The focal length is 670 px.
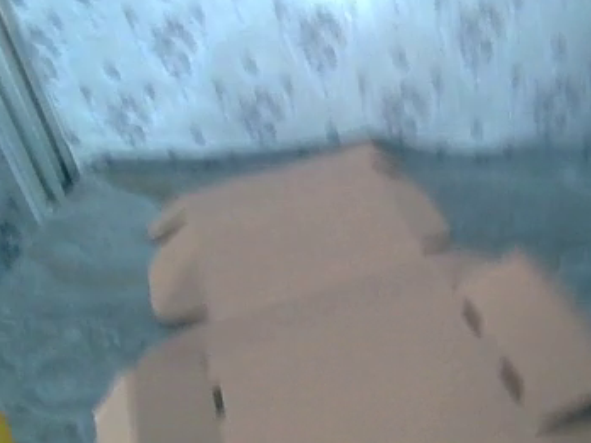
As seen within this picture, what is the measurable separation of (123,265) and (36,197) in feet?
0.520

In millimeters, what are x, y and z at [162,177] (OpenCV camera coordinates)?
(-111, -37, 565)

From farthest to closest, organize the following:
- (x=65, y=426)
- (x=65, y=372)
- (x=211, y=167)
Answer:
1. (x=211, y=167)
2. (x=65, y=372)
3. (x=65, y=426)

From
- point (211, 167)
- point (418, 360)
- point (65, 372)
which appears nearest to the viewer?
point (418, 360)

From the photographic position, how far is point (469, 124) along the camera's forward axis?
0.520 m

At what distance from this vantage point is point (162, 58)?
1.733 feet

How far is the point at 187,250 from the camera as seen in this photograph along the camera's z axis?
0.467 meters

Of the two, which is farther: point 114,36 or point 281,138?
point 281,138

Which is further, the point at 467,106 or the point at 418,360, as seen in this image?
the point at 467,106

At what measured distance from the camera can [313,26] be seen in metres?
0.489

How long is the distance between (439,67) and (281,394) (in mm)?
275

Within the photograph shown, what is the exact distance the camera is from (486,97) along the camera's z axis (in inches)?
19.80

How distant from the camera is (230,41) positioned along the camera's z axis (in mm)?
509

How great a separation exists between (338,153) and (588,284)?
0.691ft

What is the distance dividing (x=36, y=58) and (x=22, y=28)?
0.088 feet

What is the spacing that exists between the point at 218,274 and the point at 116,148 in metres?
0.211

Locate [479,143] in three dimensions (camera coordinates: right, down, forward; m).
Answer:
(0.149, -0.063, 0.530)

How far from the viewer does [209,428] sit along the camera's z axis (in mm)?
346

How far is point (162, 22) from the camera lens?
1.667ft

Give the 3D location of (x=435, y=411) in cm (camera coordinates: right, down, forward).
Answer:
(7.0, 9.4, 33.1)

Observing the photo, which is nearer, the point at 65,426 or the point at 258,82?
the point at 65,426

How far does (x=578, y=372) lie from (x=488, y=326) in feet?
0.175

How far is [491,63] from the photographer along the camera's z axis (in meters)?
0.485
